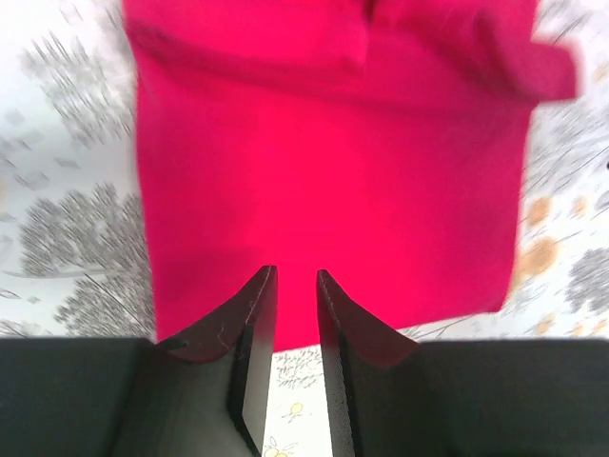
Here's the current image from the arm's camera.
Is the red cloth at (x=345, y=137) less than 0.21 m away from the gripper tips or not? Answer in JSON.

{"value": true}

